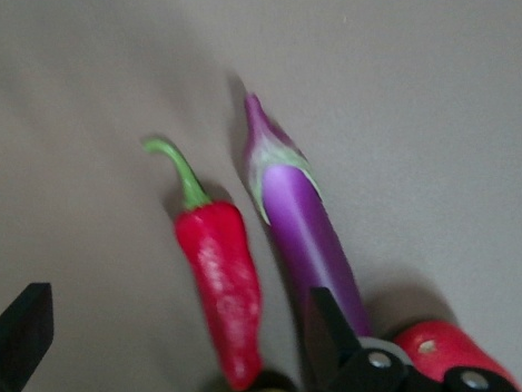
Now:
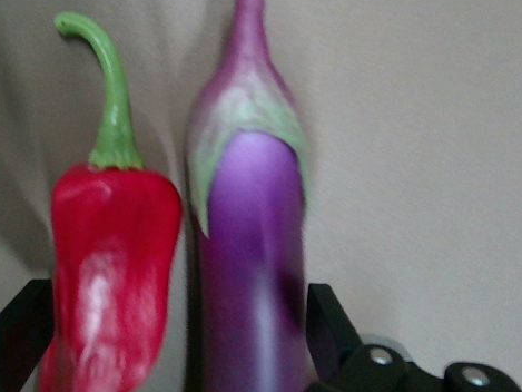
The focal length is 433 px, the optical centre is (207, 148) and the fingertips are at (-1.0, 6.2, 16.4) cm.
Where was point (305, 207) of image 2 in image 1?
[318, 195]
